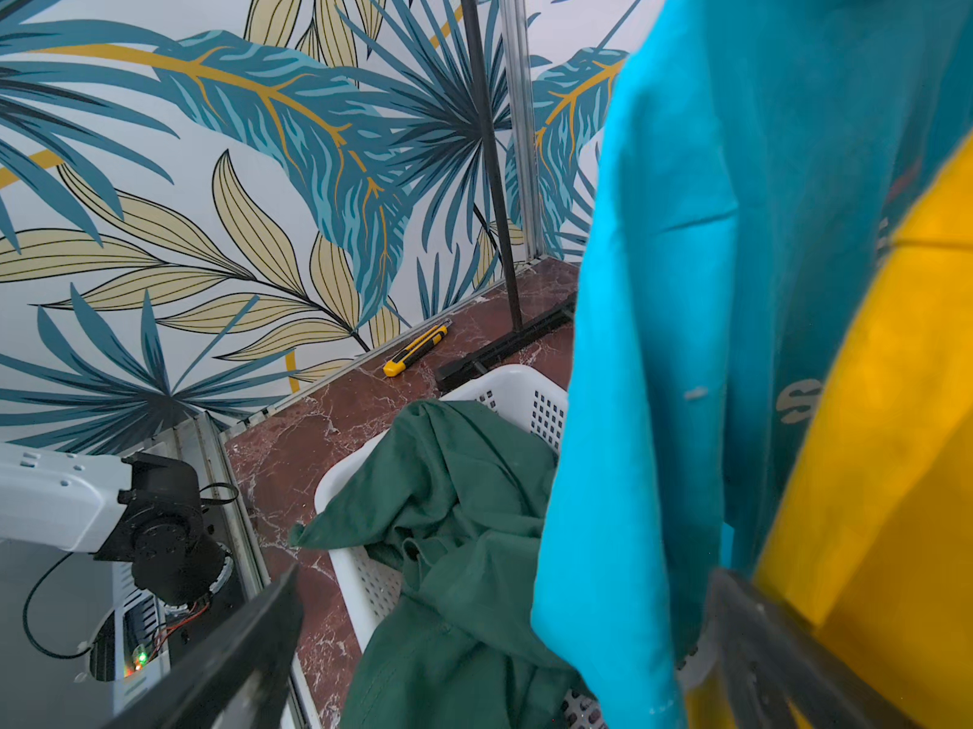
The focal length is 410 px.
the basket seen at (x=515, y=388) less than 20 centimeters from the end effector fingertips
nope
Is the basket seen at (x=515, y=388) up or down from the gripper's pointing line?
down
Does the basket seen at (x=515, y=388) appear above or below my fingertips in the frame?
above
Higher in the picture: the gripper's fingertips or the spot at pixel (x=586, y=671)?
the gripper's fingertips
